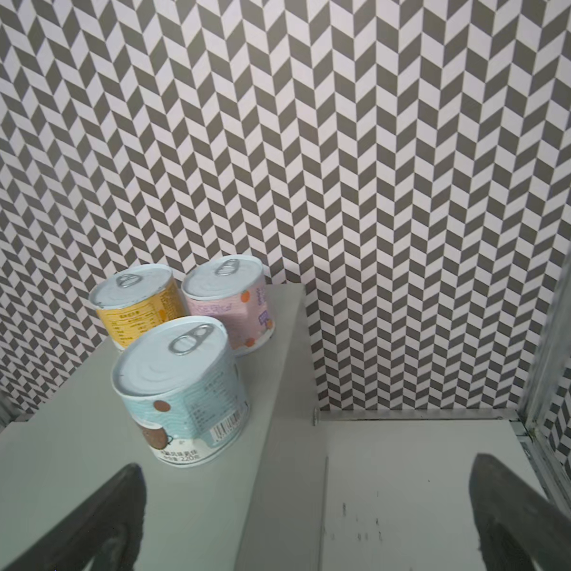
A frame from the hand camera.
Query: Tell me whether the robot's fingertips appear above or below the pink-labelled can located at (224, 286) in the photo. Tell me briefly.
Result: The robot's fingertips appear below the pink-labelled can located at (224, 286) in the photo.
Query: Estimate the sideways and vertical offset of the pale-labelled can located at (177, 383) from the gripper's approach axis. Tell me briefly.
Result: Move the gripper 0.059 m left and 0.028 m down.
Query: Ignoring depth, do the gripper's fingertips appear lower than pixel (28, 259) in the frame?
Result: Yes.
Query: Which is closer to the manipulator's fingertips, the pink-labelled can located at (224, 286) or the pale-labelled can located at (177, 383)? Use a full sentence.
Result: Given the pink-labelled can located at (224, 286) and the pale-labelled can located at (177, 383), the closer one to the gripper is the pale-labelled can.
